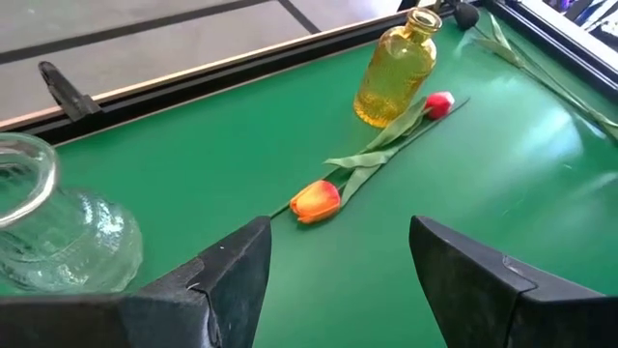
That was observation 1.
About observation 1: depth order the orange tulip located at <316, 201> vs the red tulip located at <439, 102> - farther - The red tulip.
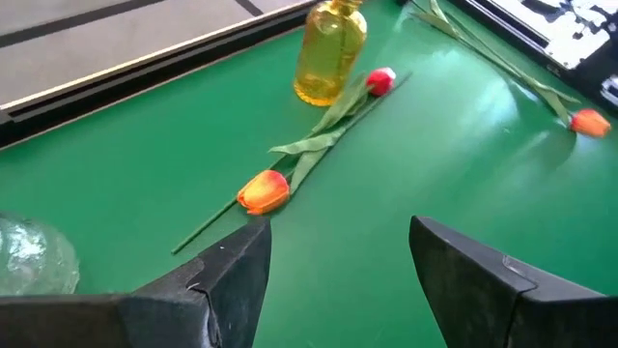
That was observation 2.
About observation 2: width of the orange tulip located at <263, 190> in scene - 4.4 centimetres.
